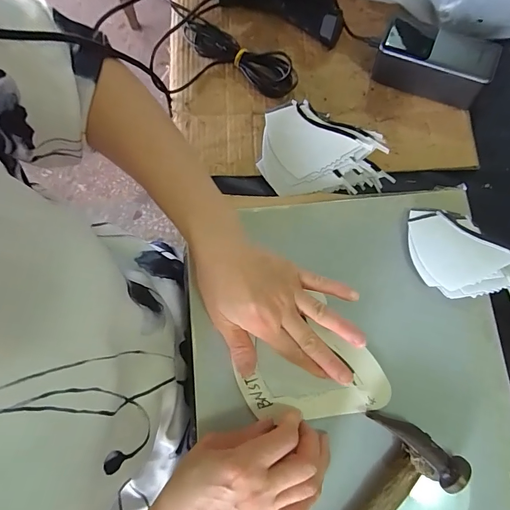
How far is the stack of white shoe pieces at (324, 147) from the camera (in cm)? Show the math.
Endpoints: (260, 152), (389, 151)
Physical size ≈ 14.0 cm
Size in the image = sqrt((389 - 260)^2 + (152 - 151)^2) = 129 px
Focal length ≈ 360 px
Depth = focal length * physical size / size in the image = 360 * 14.0 / 129 = 39.1 cm
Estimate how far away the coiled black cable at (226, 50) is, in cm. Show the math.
Endpoints: (188, 22), (294, 87)
Physical size ≈ 15.1 cm
Size in the image = sqrt((294 - 188)^2 + (87 - 22)^2) = 124 px
Depth = focal length * physical size / size in the image = 360 * 15.1 / 124 = 43.8 cm
